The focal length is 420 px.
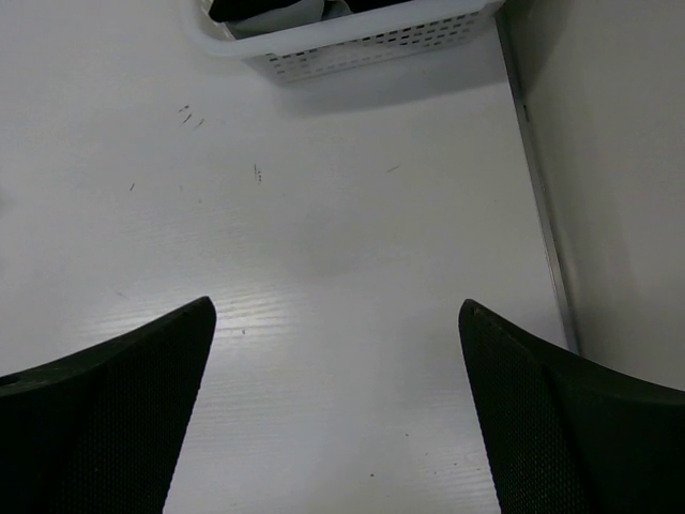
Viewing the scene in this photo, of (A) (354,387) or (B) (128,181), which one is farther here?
(B) (128,181)

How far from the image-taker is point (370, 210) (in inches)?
14.14

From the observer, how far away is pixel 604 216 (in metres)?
0.303

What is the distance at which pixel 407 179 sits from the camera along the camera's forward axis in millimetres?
360

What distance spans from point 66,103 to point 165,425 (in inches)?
16.29

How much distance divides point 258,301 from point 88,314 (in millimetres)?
154

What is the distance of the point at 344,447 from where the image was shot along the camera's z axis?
0.334m

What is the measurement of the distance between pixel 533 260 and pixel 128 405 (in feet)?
1.054

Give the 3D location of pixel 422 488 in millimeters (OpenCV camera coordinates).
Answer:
(58, 180, 325)

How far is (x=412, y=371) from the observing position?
1.108ft

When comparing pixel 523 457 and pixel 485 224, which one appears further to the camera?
pixel 485 224

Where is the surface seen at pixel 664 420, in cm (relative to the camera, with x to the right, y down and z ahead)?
(3.9, 2.0, 5.1)

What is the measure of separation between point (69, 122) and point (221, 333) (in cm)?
25.5

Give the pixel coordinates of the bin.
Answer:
(353, 48)

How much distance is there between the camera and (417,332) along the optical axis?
1.121ft

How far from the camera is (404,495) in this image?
1.067ft

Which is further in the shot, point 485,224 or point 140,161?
point 140,161

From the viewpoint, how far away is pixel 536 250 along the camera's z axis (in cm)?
34.3
